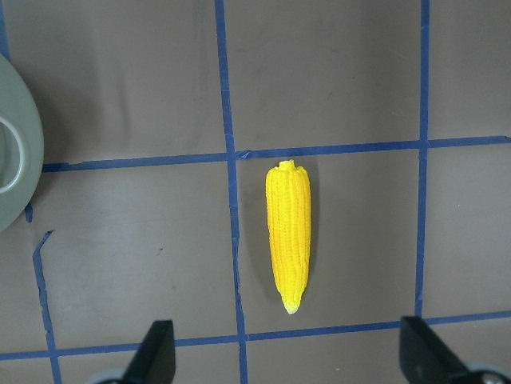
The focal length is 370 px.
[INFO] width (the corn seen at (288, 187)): 5 cm
